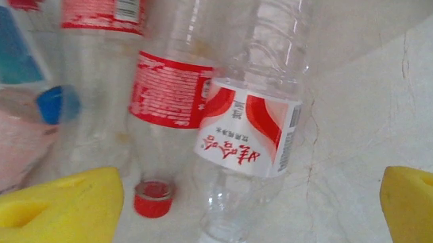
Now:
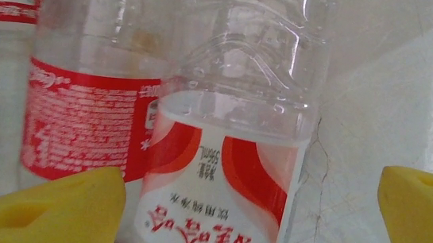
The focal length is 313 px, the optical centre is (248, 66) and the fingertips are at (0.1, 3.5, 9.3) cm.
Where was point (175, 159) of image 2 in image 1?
[220, 108]
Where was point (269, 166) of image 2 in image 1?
[271, 112]
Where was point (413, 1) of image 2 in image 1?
[375, 24]
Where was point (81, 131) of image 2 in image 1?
[167, 93]
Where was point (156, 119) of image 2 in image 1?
[210, 87]
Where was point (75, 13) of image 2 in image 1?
[166, 27]
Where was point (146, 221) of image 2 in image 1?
[202, 145]
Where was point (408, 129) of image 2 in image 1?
[372, 110]
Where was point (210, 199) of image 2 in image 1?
[238, 130]
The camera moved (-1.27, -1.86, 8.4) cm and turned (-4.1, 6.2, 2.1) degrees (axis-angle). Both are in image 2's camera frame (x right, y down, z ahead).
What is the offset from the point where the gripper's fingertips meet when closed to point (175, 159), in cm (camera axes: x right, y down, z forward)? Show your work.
Same point in image 1: (220, 108)
Lens distortion: small
With the camera's turn undone = (220, 108) rotated by (4.1, -6.2, -2.1) degrees = (187, 87)
Shift in y = 87 - 159 = -72 px
Pixels from centre = 87 - 66 = 21 px
Depth = (focal length * move down - pixels from centre * move ahead) / shift = (313 * (-1.86) - 21 * 8.4) / (-72) = (-582.18 - 176.4) / (-72) = -758.58 / (-72) = 10.5 cm
Right of the camera = (x - centre x) * depth / focal length = (175 - 248) * 10.5 / 313 = -2.4 cm
Down from the camera = (y - centre y) * depth / focal length = (159 - 66) * 10.5 / 313 = 3.1 cm
From the fingertips = (right, down, depth) - fingertips = (-2.4, 3.1, 10.5) - (0.1, 3.5, 9.3) = (-2.5, -0.4, 1.2) cm
Would closing now pinch that exact spot? maybe
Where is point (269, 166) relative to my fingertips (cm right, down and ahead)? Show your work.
Same point in image 1: (271, 112)
Lens distortion: small
With the camera's turn undone = (271, 112) rotated by (4.1, -6.2, -2.1) degrees = (238, 89)
Shift in y = 89 - 166 = -77 px
Pixels from centre = 89 - 66 = 23 px
Depth = (focal length * move down - pixels from centre * move ahead) / shift = (313 * (-1.86) - 23 * 8.4) / (-77) = (-582.18 - 193.2) / (-77) = -775.38 / (-77) = 10.1 cm
Right of the camera = (x - centre x) * depth / focal length = (269 - 248) * 10.1 / 313 = 0.7 cm
Down from the camera = (y - centre y) * depth / focal length = (166 - 66) * 10.1 / 313 = 3.2 cm
From the fingertips = (right, down, depth) - fingertips = (0.7, 3.2, 10.1) - (0.1, 3.5, 9.3) = (0.6, -0.3, 0.8) cm
Would closing now pinch that exact spot? maybe
